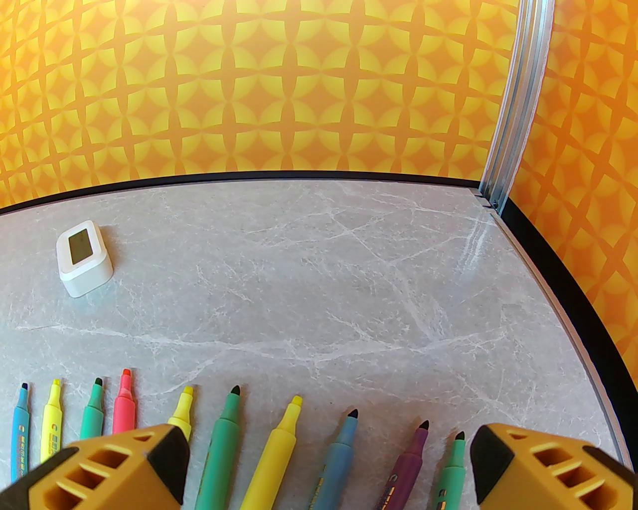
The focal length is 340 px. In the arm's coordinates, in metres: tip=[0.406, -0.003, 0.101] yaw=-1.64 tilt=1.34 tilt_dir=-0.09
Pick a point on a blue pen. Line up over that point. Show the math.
Blue pen: at (337, 462)
Spot straight below the gripper: (312, 493)
Offset right in the image: about 0.013 m
Offset up in the image: about 0.018 m
Image right, in the arm's axes = (cos(yaw), sin(yaw)) = (cos(-1.64), sin(-1.64)) = (-0.069, -0.998)
Image up, in the arm's axes = (-sin(yaw), cos(yaw)) = (0.998, -0.069)
Move = offset right * image right + offset up * image up = 0.013 * (-0.069, -0.998) + 0.018 * (0.998, -0.069) = (0.017, -0.014) m
Goal = tip + move = (0.406, -0.003) + (0.017, -0.014) = (0.423, -0.017) m
Length of the move = sqrt(0.017^2 + (-0.014)^2) = 0.022 m
Already lined up (within 0.02 m)? 0.022 >= 0.02, so no
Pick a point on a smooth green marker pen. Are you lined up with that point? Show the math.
Smooth green marker pen: at (218, 466)
Spot straight below the gripper: (312, 493)
Offset right in the image: about -0.051 m
Offset up in the image: about 0.011 m
Image right, in the arm's axes = (cos(yaw), sin(yaw)) = (cos(-1.64), sin(-1.64)) = (-0.069, -0.998)
Image up, in the arm's axes = (-sin(yaw), cos(yaw)) = (0.998, -0.069)
Move = offset right * image right + offset up * image up = -0.051 * (-0.069, -0.998) + 0.011 * (0.998, -0.069) = (0.014, 0.050) m
Goal = tip + move = (0.406, -0.003) + (0.014, 0.050) = (0.420, 0.047) m
Length of the move = sqrt(0.014^2 + 0.050^2) = 0.052 m
Lined up (within 0.02 m)? 0.052 >= 0.02, so no
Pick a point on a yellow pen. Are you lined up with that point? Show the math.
Yellow pen: at (262, 491)
Spot straight below the gripper: (312, 493)
Offset right in the image: about -0.026 m
Offset up in the image: about -0.002 m
Image right, in the arm's axes = (cos(yaw), sin(yaw)) = (cos(-1.64), sin(-1.64)) = (-0.069, -0.998)
Image up, in the arm's axes = (-sin(yaw), cos(yaw)) = (0.998, -0.069)
Move = offset right * image right + offset up * image up = -0.026 * (-0.069, -0.998) + (-0.002) * (0.998, -0.069) = (0.000, 0.026) m
Goal = tip + move = (0.406, -0.003) + (0.000, 0.026) = (0.406, 0.023) m
Length of the move = sqrt(0.000^2 + 0.026^2) = 0.026 m
Lined up (within 0.02 m)? 0.026 >= 0.02, so no
